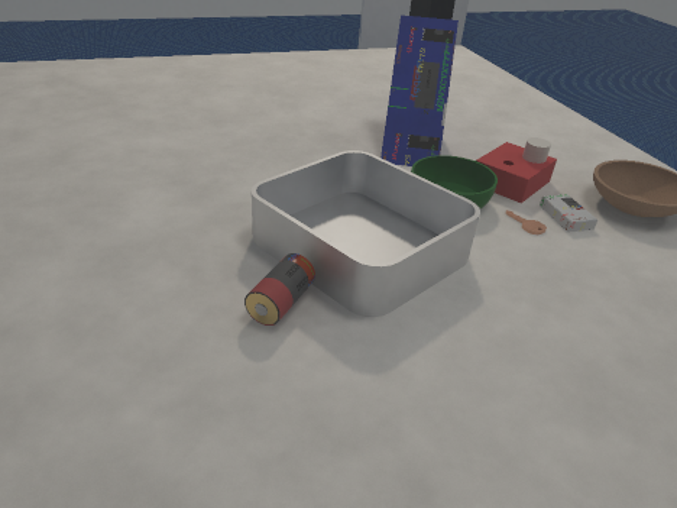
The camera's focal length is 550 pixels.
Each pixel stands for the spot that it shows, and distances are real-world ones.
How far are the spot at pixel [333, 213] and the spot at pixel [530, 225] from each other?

About 0.208 m.

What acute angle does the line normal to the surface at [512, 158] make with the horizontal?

About 88 degrees.

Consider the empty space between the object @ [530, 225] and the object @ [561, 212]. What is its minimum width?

About 0.020 m.

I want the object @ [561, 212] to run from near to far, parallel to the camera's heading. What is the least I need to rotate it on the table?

About 18 degrees.

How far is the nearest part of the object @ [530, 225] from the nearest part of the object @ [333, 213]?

About 0.084 m.

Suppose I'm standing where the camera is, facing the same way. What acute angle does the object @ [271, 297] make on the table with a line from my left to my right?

About 65 degrees.

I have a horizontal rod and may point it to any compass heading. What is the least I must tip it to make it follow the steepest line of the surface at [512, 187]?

About 90 degrees.

